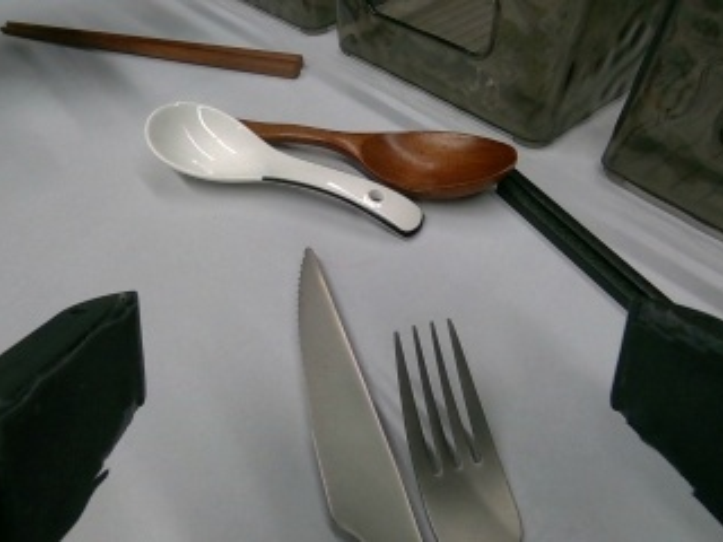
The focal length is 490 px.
Operator: For this photo, is the point at [590, 93] or the point at [202, 75] closer to the camera?
Robot: The point at [590, 93]
Operator: Find the real distance, not the image one, between the point at [218, 333] and the point at [86, 296].
Robot: 5.8 cm
Operator: The point at [299, 385] and the point at [224, 105]: which of them is farther from the lens?
Robot: The point at [224, 105]
Operator: Determine the distance from the point at [590, 93] to the point at [299, 385].
Robot: 18.3 cm
Operator: Any idea how far the point at [715, 141] is from the point at [224, 105]?
Robot: 22.2 cm
Operator: The point at [218, 333] — depth?
Robot: 16.9 cm
